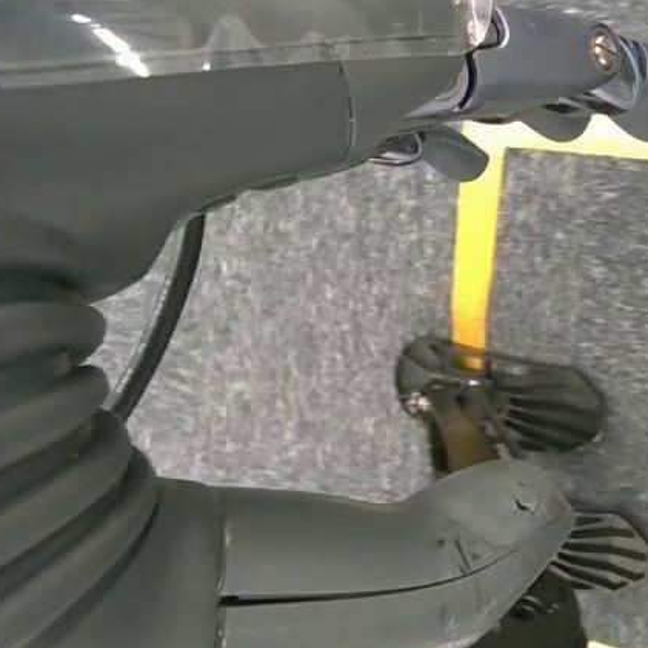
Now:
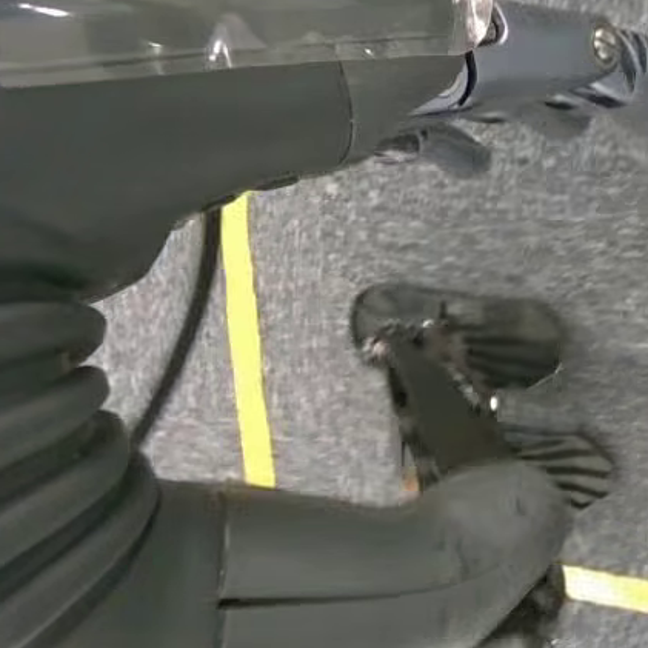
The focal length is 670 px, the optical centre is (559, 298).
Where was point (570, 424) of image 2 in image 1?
[609, 500]
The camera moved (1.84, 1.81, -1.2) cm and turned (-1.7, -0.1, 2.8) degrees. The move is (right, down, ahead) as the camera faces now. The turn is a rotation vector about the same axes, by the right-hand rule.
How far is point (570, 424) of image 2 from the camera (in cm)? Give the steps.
Same point in image 1: (609, 500)
Lens distortion: small
Corrected for the turn = (609, 500) rotated by (1.7, 0.1, -2.8) degrees = (619, 476)
Parallax in y = 476 - 424 = 52 px
Pixels from centre = 476 - 298 = 178 px
Depth = (focal length × move down - pixels from centre × move ahead) / parallax = (670 × 1.81 - 178 × (-1.2)) / 52 = (1212.7 - (-213.6)) / 52 = 1426.3 / 52 = 27.4 cm
